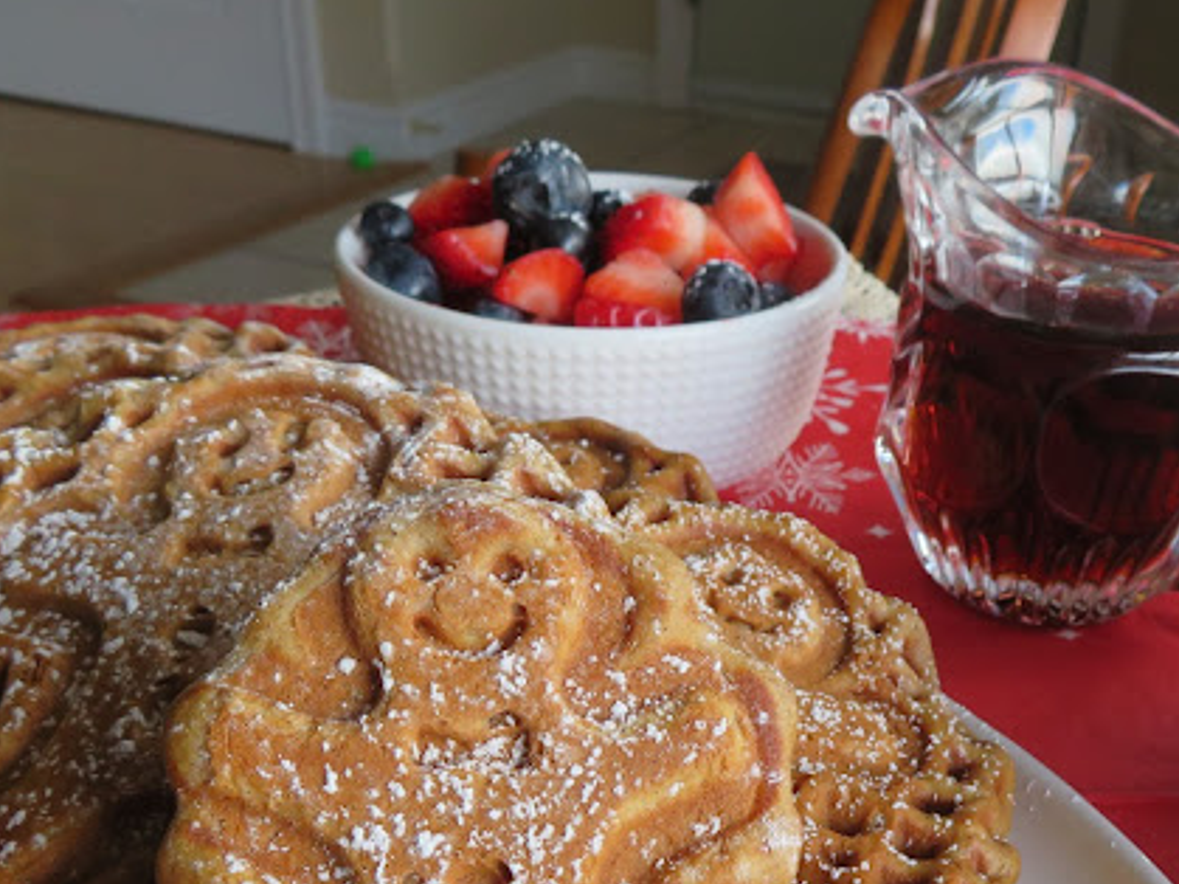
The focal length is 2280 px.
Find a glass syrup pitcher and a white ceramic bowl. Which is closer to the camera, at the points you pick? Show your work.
Glass syrup pitcher: at (1087, 339), depth ~ 43.7 cm
White ceramic bowl: at (623, 370), depth ~ 48.9 cm
Comparison: 43.7 < 48.9
Closer to the camera: glass syrup pitcher
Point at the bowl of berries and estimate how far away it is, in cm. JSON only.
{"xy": [606, 297], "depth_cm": 50.1}
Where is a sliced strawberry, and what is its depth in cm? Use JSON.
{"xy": [755, 218], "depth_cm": 53.6}
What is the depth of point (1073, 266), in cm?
43.7
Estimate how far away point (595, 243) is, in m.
0.525
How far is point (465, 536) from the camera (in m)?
0.343
